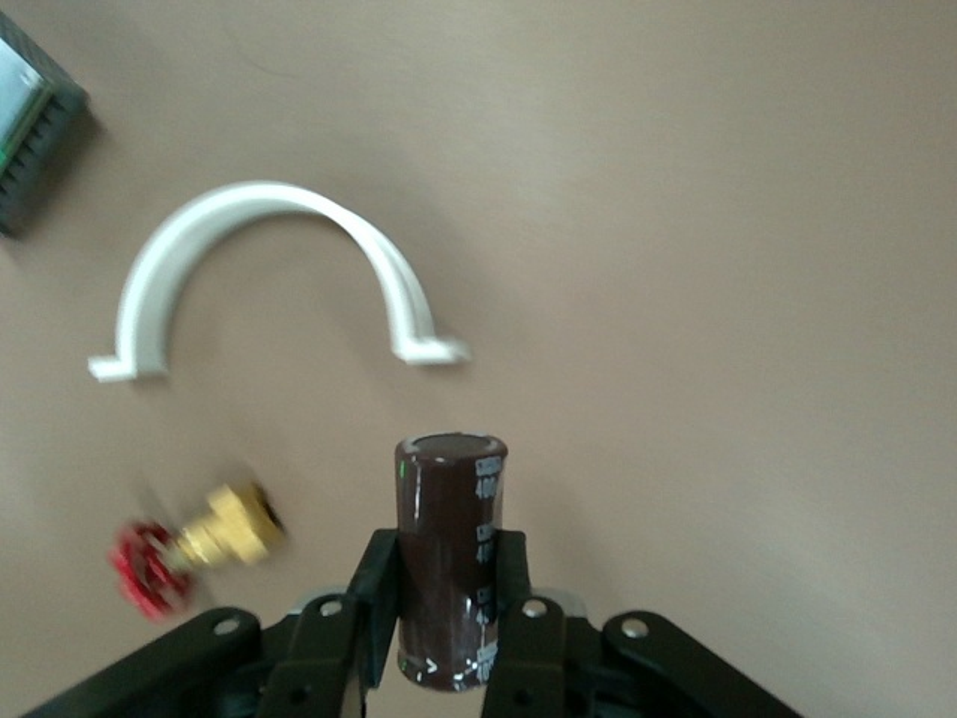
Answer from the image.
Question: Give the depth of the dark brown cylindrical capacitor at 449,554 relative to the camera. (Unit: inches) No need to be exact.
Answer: 6 inches

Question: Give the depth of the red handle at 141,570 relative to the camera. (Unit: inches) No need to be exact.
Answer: 11 inches

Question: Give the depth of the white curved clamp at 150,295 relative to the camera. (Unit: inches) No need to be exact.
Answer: 12 inches

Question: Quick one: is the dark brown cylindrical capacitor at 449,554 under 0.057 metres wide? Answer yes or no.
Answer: yes

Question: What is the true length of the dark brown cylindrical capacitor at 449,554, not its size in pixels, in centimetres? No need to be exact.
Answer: 7 centimetres

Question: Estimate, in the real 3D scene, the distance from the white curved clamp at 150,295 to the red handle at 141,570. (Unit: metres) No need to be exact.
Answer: 0.14 metres

